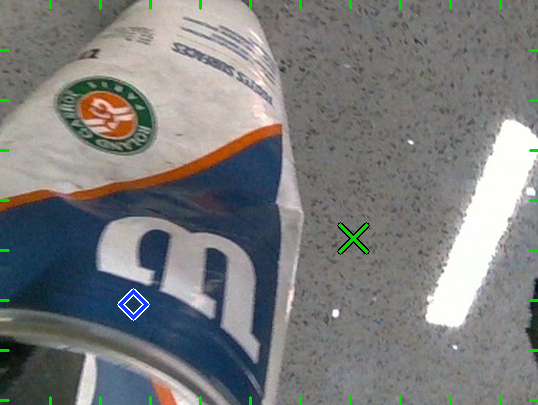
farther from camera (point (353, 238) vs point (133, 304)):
point (353, 238)
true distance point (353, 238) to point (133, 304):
9.7 inches
